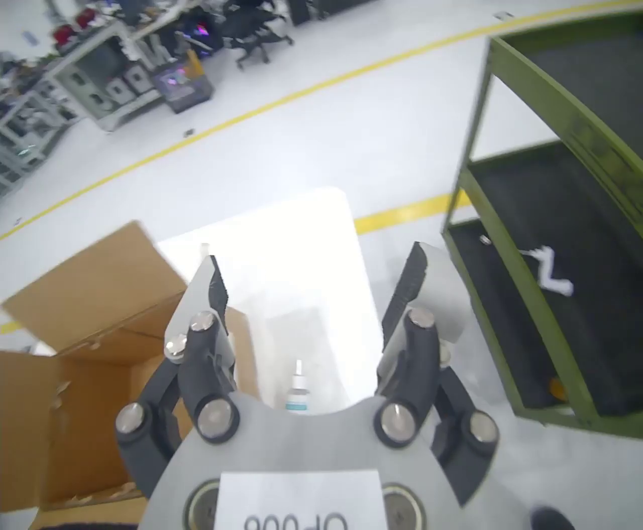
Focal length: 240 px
The spot at column 302, row 111 is farther from the camera than the spot at column 396, row 117 by 0.3 m.
The nearer to the camera, of the box at pixel column 91, row 300 and the spot at column 475, row 45, is the box at pixel column 91, row 300.
The distance from the camera to the small spray bottle at pixel column 299, row 385 is 0.4 m.
The straight-line distance between the box at pixel column 91, row 300 and the small spray bottle at pixel column 299, row 385 is 0.4 m.
When the spot at column 324, row 181 and the spot at column 237, row 15 are compared by camera distance, the farther is the spot at column 237, row 15.
The spot at column 538, row 408 sits 0.6 m from the camera.
